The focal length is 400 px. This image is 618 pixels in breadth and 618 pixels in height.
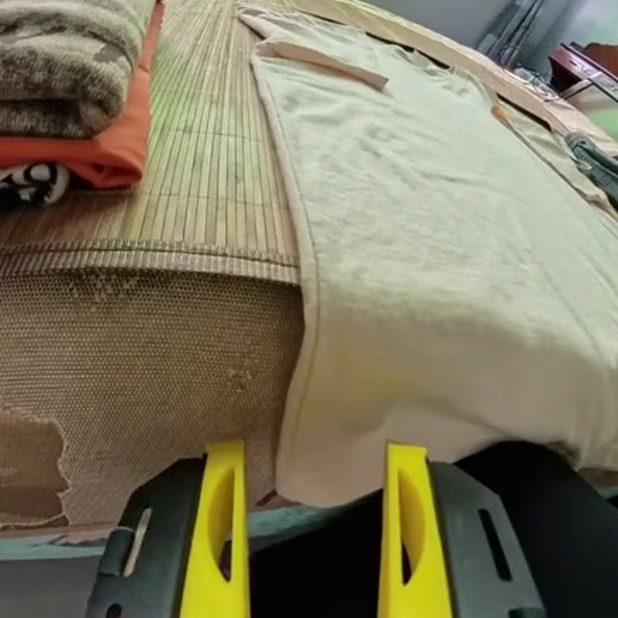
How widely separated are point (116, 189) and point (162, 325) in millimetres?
71

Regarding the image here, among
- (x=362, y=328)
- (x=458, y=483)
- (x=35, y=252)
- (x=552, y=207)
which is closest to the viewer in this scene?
(x=458, y=483)

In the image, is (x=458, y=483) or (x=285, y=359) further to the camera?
(x=285, y=359)

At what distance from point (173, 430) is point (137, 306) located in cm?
6.1

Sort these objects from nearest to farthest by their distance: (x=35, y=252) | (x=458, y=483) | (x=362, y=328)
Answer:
1. (x=458, y=483)
2. (x=35, y=252)
3. (x=362, y=328)

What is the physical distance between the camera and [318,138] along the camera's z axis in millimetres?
270

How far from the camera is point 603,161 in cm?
74.0

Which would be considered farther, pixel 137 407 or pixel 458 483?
pixel 137 407

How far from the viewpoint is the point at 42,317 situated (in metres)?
0.139

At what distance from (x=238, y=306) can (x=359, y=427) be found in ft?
0.281

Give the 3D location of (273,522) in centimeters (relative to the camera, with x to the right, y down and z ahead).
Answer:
(-2.8, 16.0, 27.0)

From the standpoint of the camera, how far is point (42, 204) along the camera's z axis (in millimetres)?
154

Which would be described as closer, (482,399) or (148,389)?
(148,389)

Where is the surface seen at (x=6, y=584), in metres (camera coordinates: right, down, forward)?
(-0.549, 0.424, 0.455)

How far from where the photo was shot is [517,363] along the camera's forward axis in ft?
0.676

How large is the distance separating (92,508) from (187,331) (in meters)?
0.122

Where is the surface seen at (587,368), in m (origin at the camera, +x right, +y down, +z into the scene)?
(0.183, 0.025, 0.227)

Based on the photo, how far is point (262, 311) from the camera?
16.7cm

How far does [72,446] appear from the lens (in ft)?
0.513

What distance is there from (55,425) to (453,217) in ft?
0.850

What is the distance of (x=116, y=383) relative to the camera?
0.155 meters

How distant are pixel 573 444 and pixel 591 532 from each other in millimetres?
81

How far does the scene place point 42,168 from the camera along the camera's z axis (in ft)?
0.475
